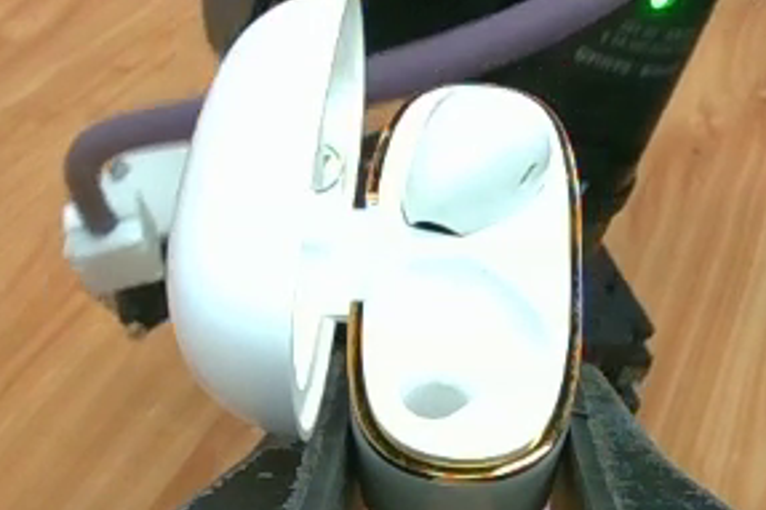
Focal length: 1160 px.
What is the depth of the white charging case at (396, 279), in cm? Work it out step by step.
Physical size ≈ 4.2 cm
Endpoints: (190, 155), (574, 387)
Apparent size = √((574 - 190)² + (387 - 155)²) = 449 px
Distance from the camera = focal length · physical size / apparent size = 1160 · 4.2 / 449 = 10.9 cm
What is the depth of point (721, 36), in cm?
66.9
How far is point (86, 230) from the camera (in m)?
0.28
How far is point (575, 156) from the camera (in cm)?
28.5
